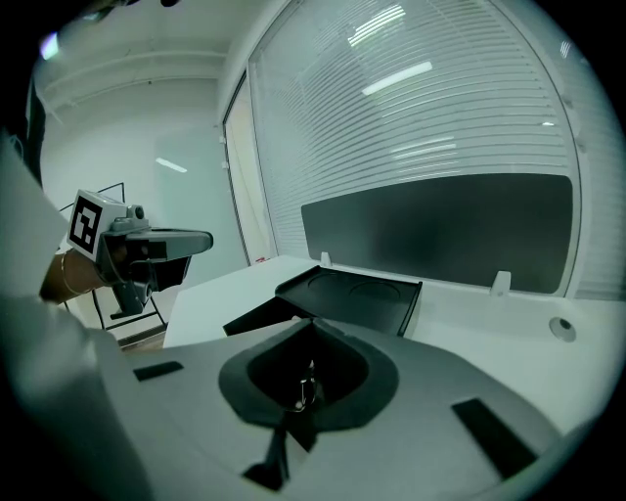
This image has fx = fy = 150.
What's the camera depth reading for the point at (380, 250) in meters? 0.396 m
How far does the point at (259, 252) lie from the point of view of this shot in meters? 2.015 m
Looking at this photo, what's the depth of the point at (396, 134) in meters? 0.300 m
